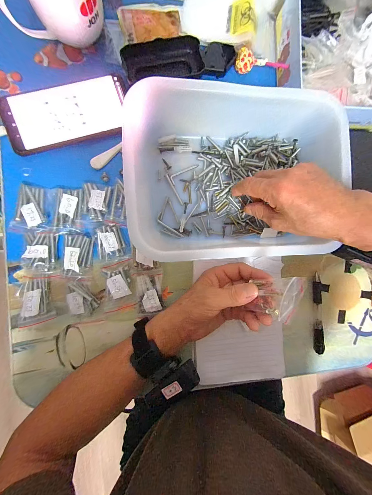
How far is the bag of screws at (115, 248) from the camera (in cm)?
26.0
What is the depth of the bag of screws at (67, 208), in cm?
25.5
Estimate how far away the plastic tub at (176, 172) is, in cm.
25.9
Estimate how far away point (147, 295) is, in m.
0.263
